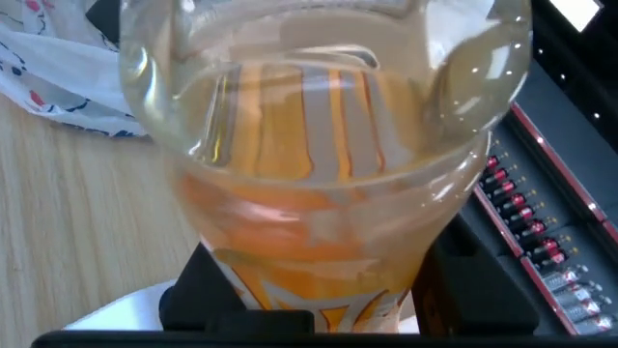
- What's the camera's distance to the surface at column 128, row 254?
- 23.7 centimetres
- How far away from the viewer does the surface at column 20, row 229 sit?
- 18.7 centimetres
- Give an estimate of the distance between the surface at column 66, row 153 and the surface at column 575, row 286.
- 270.4 centimetres
